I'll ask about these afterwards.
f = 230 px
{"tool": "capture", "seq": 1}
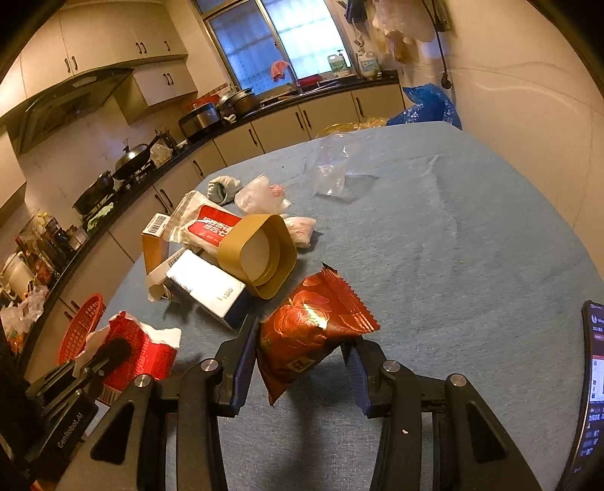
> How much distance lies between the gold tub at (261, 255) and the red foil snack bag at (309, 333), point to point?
about 13 cm
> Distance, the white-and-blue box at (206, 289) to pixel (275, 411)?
about 11 cm
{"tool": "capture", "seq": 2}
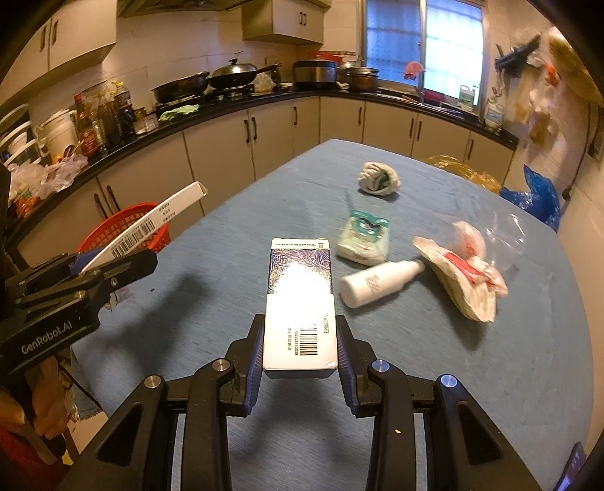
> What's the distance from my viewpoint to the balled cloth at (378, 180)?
about 33 cm
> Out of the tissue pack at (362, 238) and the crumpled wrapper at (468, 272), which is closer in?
the crumpled wrapper
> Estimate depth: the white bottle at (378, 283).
about 20 cm
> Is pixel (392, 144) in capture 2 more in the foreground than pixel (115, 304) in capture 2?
no
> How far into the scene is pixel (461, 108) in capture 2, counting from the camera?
about 122 cm
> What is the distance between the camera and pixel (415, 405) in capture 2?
about 6 cm
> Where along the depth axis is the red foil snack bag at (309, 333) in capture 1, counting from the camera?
about 9 cm
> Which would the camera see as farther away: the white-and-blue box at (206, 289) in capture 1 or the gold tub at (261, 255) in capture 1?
the gold tub
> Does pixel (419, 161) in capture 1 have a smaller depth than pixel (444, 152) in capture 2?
yes
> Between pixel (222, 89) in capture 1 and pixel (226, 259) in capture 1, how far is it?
about 230 cm
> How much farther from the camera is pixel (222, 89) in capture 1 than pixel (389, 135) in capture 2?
35 cm
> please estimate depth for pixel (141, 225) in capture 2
about 13 cm
